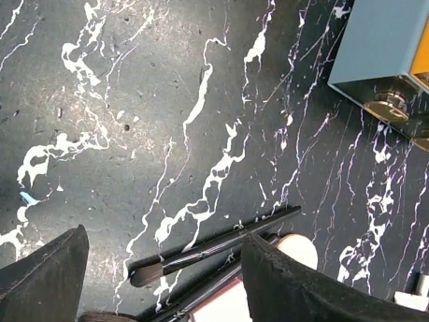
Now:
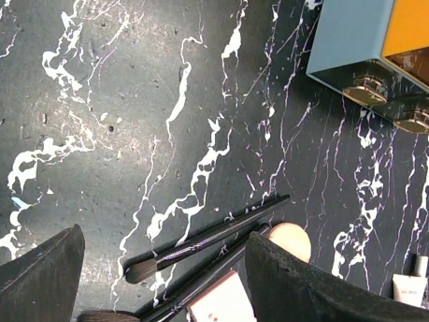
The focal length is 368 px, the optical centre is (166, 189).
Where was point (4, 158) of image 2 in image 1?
[15, 151]
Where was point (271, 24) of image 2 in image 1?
[297, 30]
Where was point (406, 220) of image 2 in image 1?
[412, 238]
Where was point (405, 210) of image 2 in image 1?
[412, 227]
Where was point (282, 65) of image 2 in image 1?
[304, 73]
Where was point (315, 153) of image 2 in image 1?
[329, 165]
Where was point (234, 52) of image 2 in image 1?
[257, 57]
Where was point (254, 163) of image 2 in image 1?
[268, 171]
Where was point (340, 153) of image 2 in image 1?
[354, 166]
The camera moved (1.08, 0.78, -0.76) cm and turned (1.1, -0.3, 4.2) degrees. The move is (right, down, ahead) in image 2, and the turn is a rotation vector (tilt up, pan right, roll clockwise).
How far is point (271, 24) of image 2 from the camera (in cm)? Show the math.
Match in image 1: (297, 30)
Lens distortion: small
Corrected for the turn = (297, 30) rotated by (-1.1, 0.3, -4.2) degrees = (286, 29)
Shift in x = 286 − 271 = 15 px
Pixels from centre = 286 − 166 = 120 px
Depth = (focal length × move right − pixels from centre × move ahead) / shift = (368 × 1.08 − 120 × (-0.76)) / 15 = (397.44 − (-91.2)) / 15 = 488.64 / 15 = 32.6 cm
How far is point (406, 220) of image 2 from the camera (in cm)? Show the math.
Match in image 1: (412, 238)
Lens distortion: too large to triangulate
Depth by eye ≈ 43.3 cm
